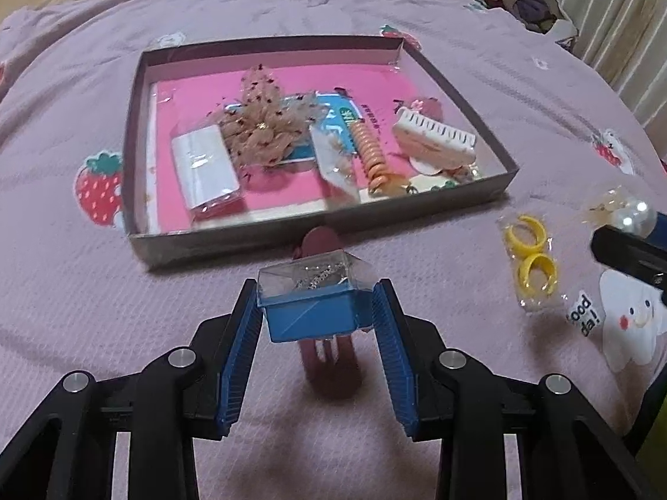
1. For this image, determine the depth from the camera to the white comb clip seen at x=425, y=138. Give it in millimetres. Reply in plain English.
The white comb clip seen at x=425, y=138 appears at a camera distance of 287 millimetres.
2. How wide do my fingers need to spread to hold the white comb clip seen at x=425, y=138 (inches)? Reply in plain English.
The breadth of the white comb clip seen at x=425, y=138 is about 1.4 inches.
